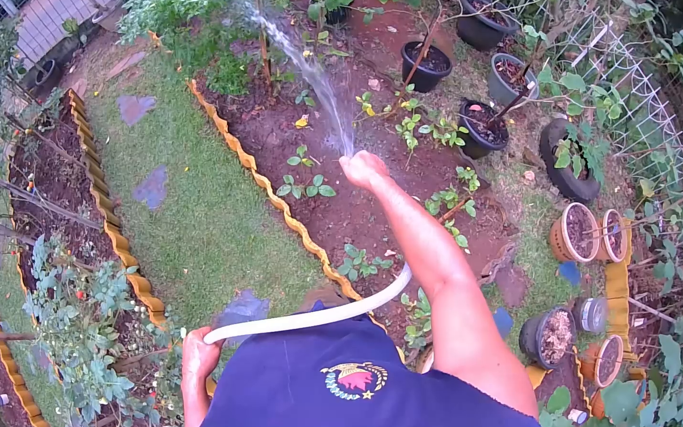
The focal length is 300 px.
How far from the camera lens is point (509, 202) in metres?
1.86

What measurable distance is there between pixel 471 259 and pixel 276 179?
1.17 metres

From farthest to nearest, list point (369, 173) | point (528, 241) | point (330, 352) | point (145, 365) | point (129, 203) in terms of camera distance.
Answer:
point (528, 241) → point (129, 203) → point (145, 365) → point (369, 173) → point (330, 352)

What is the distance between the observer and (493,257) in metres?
1.53

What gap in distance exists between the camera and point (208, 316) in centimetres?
134.6

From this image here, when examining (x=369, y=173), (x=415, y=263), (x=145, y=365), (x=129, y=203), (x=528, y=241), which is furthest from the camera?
(x=528, y=241)

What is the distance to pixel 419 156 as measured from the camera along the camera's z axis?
5.554 ft

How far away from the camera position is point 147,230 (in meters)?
1.43

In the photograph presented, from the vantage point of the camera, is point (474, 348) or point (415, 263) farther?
point (415, 263)

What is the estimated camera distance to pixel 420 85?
2.02 m

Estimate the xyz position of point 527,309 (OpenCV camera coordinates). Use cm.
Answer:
(125.8, 60.8, 158.4)

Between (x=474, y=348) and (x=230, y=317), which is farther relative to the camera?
(x=230, y=317)

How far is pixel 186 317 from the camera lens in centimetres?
133.8

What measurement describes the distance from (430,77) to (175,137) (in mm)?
1823

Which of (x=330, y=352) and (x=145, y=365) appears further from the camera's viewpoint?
(x=145, y=365)

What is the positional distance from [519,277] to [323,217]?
1348mm

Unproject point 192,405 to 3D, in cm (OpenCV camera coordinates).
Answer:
(-24.2, 32.6, 37.1)

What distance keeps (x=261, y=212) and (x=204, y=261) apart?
0.41 metres

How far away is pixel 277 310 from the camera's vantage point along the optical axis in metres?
1.41

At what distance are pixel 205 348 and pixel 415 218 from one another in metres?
0.43

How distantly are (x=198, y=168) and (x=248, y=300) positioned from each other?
81.8 centimetres

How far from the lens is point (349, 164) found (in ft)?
1.89

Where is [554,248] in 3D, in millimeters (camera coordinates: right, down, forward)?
(1548, 228, 1692)
